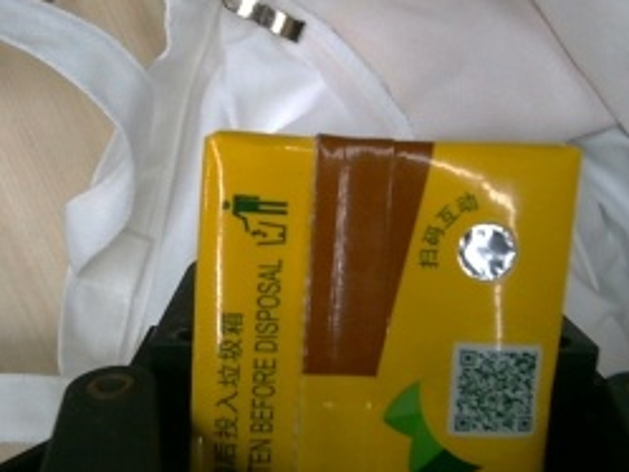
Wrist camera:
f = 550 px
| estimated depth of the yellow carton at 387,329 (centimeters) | 6.9 |
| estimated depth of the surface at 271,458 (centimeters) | 7.0 |
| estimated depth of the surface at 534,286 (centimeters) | 6.9 |
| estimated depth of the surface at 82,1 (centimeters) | 21.7 |
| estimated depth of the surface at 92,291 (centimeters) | 20.6 |
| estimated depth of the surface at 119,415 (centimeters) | 6.5 |
